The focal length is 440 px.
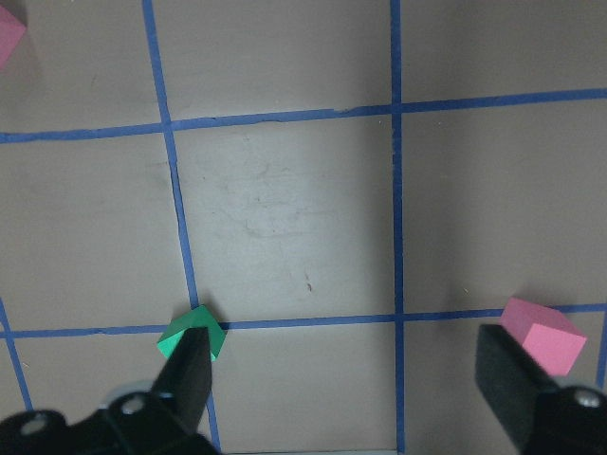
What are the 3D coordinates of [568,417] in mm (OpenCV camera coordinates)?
(54, 40, 93)

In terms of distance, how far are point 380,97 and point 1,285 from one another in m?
0.489

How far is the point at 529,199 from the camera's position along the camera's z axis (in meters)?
0.473

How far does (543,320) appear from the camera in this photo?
0.461 m

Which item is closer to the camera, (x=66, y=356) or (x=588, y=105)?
(x=588, y=105)

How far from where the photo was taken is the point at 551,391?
107 millimetres

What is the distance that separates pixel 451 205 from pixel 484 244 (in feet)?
0.193

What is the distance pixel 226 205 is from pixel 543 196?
0.341 meters

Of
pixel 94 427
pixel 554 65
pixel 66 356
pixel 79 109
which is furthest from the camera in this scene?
pixel 66 356

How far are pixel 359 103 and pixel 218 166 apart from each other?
162mm

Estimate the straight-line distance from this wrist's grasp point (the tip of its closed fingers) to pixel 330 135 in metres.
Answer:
0.331

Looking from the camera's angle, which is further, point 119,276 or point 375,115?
point 119,276

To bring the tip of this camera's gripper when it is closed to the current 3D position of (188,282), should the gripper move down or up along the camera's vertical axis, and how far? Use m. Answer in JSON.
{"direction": "down", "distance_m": 0.026}

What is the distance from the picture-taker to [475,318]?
516mm

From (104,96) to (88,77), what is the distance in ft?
0.077

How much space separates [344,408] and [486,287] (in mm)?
230

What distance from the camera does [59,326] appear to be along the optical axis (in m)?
0.540

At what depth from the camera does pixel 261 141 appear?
467mm

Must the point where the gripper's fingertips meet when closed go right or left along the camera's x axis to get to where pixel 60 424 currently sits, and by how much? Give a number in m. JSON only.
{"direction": "left", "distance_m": 0.065}

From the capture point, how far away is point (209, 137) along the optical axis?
0.467 meters

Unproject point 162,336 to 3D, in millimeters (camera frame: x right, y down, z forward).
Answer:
(-166, 123, 496)

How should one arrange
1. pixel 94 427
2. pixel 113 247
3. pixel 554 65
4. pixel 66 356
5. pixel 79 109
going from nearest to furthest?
pixel 94 427
pixel 554 65
pixel 79 109
pixel 113 247
pixel 66 356

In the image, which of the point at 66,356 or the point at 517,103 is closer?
the point at 517,103

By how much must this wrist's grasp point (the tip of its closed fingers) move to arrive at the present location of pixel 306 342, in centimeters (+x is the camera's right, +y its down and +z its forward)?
(-1.7, 10.1, 37.4)

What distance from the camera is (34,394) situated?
0.570 metres

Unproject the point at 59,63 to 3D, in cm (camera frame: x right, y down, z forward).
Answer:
(-25.7, -16.6, 45.1)

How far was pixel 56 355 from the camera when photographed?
55.2 centimetres
